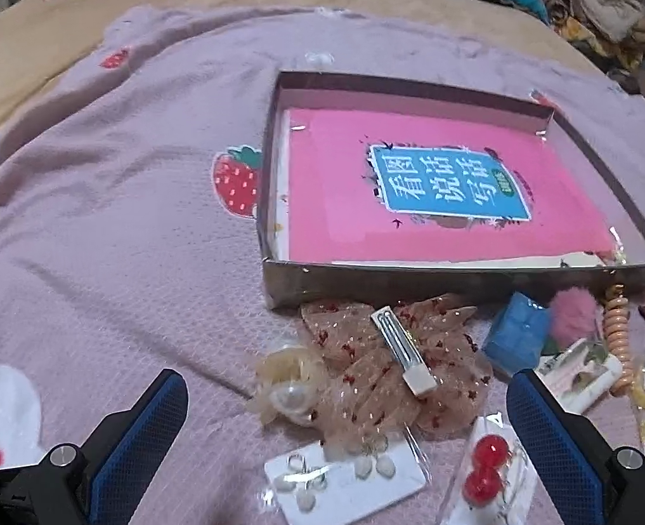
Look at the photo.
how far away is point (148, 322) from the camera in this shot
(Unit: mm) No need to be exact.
196
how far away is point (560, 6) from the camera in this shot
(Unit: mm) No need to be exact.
1165
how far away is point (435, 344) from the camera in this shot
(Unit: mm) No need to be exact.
174
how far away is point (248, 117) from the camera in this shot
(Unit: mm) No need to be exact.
325
